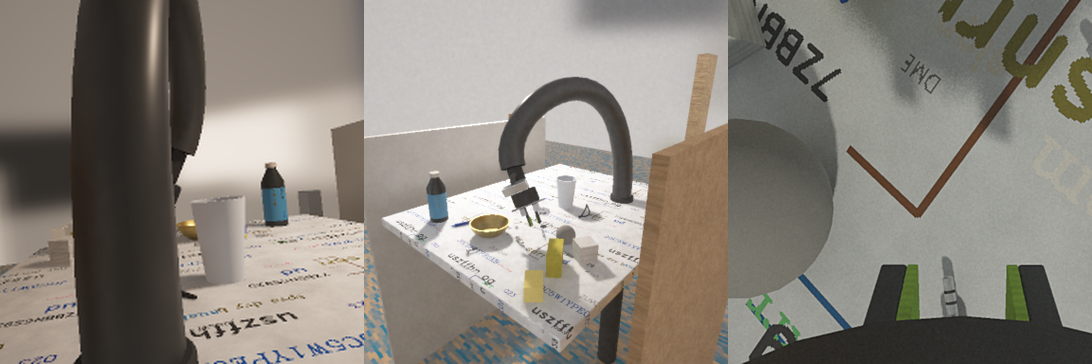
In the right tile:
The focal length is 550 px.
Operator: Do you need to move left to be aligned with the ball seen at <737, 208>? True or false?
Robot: true
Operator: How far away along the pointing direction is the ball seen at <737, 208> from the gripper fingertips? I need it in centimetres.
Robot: 3 centimetres
